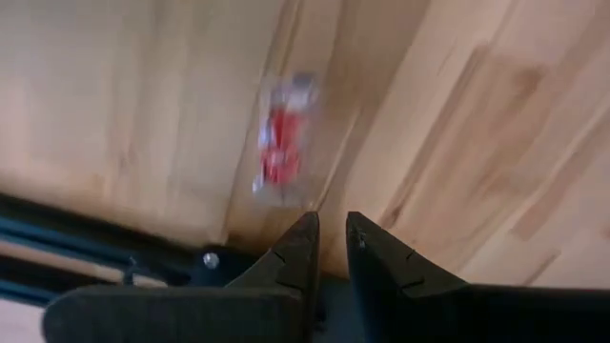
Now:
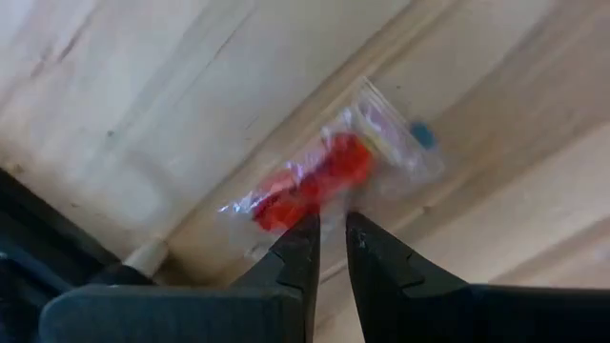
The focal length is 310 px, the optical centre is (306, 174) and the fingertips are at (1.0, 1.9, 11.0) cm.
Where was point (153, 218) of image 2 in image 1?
[210, 216]
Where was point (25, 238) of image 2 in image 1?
[155, 256]
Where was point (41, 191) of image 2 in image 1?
[150, 230]
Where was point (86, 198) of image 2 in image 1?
[172, 222]
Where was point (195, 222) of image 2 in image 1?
[235, 204]
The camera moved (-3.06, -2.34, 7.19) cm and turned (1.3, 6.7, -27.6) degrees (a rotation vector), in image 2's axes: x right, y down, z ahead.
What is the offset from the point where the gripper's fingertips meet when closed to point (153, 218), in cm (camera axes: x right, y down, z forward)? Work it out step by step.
In image 1: (210, 216)
Lens distortion: small
With the camera's turn undone = (210, 216) rotated by (-1.3, -6.7, 27.6) degrees = (159, 164)
Parallax in y = 164 - 218 = -54 px
Pixels from centre = 164 - 174 = -10 px
Depth = (focal length * move down - pixels from centre * move ahead) / parallax = (310 * (-2.34) - (-10) * 7.19) / (-54) = (-725.4 - (-71.9)) / (-54) = -653.5 / (-54) = 12.1 cm
Right of the camera = (x - centre x) * depth / focal length = (153 - 306) * 12.1 / 310 = -6.0 cm
Down from the camera = (y - centre y) * depth / focal length = (218 - 174) * 12.1 / 310 = 1.7 cm
Offset = (right, down, depth) - fingertips = (-6.0, 1.7, 12.1) - (1.0, 1.9, 11.0) = (-7.0, -0.2, 1.1) cm
Between the fingers? no
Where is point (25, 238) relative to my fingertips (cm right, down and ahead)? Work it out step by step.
In image 1: (155, 256)
Lens distortion: small
With the camera's turn undone = (155, 256) rotated by (-1.3, -6.7, 27.6) degrees = (83, 175)
Parallax in y = 175 - 238 = -63 px
Pixels from centre = 175 - 174 = 1 px
Depth = (focal length * move down - pixels from centre * move ahead) / parallax = (310 * (-2.34) - 1 * 7.19) / (-63) = (-725.4 - 7.19) / (-63) = -732.59 / (-63) = 11.6 cm
Right of the camera: about -10.7 cm
Down from the camera: about 2.5 cm
Offset = (right, down, depth) - fingertips = (-10.7, 2.5, 11.6) - (1.0, 1.9, 11.0) = (-11.7, 0.6, 0.6) cm
Between the fingers? no
